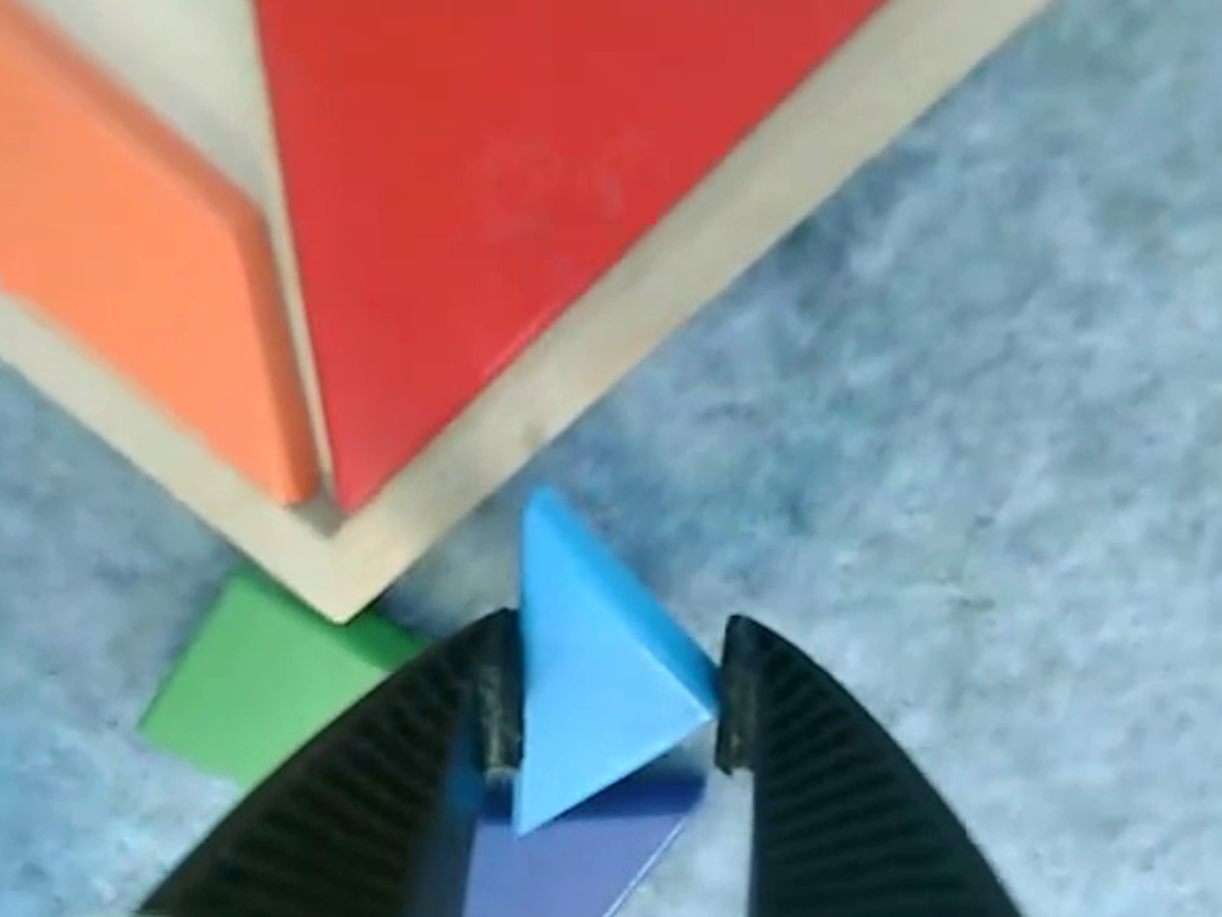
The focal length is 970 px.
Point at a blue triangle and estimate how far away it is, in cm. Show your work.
Position in the image: (618, 679)
Edges: (525, 661), (712, 666)
Apparent size = sqrt((712 - 525)^2 + (666 - 661)^2) = 187 px
Real size ≈ 2.2 cm
Distance from the camera = focal length * real size / apparent size = 970 * 2.2 / 187 = 11.4 cm
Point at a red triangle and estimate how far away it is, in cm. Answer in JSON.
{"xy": [493, 110], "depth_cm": 9.2}
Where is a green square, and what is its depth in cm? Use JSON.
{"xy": [270, 670], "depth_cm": 13.0}
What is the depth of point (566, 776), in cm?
12.0
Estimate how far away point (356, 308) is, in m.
0.10
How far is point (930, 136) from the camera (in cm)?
9.8
